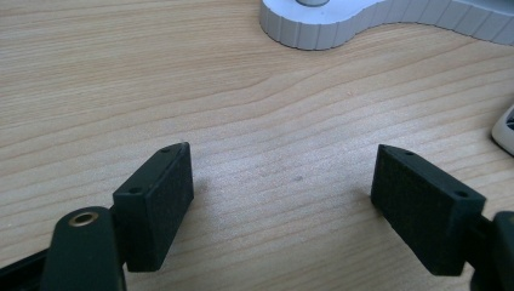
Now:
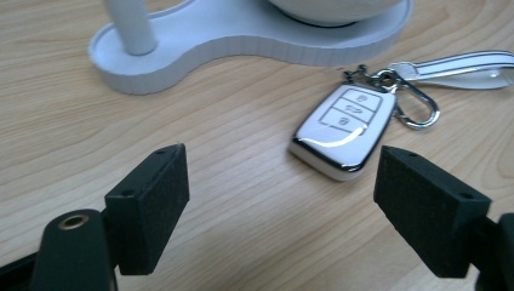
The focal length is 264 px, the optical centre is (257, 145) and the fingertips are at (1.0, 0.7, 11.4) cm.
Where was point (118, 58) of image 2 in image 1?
[289, 6]
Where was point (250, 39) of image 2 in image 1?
[437, 4]
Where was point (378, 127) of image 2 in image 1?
out of view
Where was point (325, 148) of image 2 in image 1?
out of view
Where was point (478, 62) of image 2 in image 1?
out of view
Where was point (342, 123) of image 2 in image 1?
out of view
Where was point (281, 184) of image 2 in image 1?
[484, 177]
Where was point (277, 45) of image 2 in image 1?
[471, 14]
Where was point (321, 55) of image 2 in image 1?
out of view
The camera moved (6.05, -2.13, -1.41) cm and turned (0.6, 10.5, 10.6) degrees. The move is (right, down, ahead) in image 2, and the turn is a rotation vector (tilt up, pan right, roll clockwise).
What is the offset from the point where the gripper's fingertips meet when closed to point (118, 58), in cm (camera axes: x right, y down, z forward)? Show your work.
In image 1: (289, 6)
Lens distortion: small
With the camera's turn undone = (289, 6) rotated by (-0.6, -10.5, -10.6) degrees = (215, 10)
Shift in x = 215 - 118 = 97 px
Pixels from centre = 215 - 257 = -42 px
Depth = (focal length × move right - pixels from centre × move ahead) / shift = (264 × 6.05 - (-42) × (-1.41)) / 97 = (1597.2 - 59.22) / 97 = 1537.98 / 97 = 15.9 cm
Right of the camera = (x - centre x) × depth / focal length = (118 - 257) × 15.9 / 264 = -8.4 cm
Down from the camera = (y - centre y) × depth / focal length = (58 - 145) × 15.9 / 264 = -5.2 cm
Offset = (right, down, depth) - fingertips = (-8.4, -5.2, 15.9) - (1.0, 0.7, 11.4) = (-9.4, -5.9, 4.5) cm
Between the fingers? no
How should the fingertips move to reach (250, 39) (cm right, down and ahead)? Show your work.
In image 1: (437, 4)
Lens distortion: small
With the camera's turn undone = (437, 4) rotated by (-0.6, -10.5, -10.6) degrees = (348, -4)
Shift in x = 348 - 250 = 98 px
Pixels from centre = 348 - 257 = 91 px
Depth = (focal length × move right - pixels from centre × move ahead) / shift = (264 × 6.05 - 91 × (-1.41)) / 98 = (1597.2 - (-128.31)) / 98 = 1725.51 / 98 = 17.6 cm
Right of the camera = (x - centre x) × depth / focal length = (250 - 257) × 17.6 / 264 = -0.5 cm
Down from the camera = (y - centre y) × depth / focal length = (39 - 145) × 17.6 / 264 = -7.1 cm
Offset = (right, down, depth) - fingertips = (-0.5, -7.1, 17.6) - (1.0, 0.7, 11.4) = (-1.5, -7.8, 6.2) cm
Between the fingers? no
